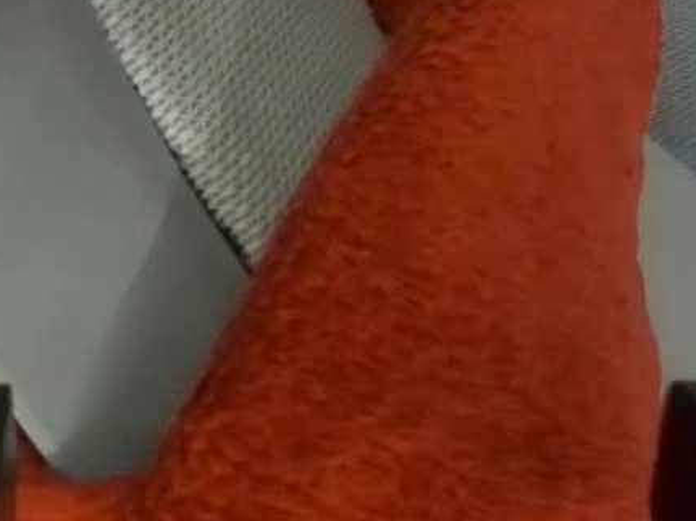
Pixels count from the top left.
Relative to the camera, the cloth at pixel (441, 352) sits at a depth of 182 millimetres.
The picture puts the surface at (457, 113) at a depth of 193 millimetres.
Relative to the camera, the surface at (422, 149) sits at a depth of 190 millimetres.
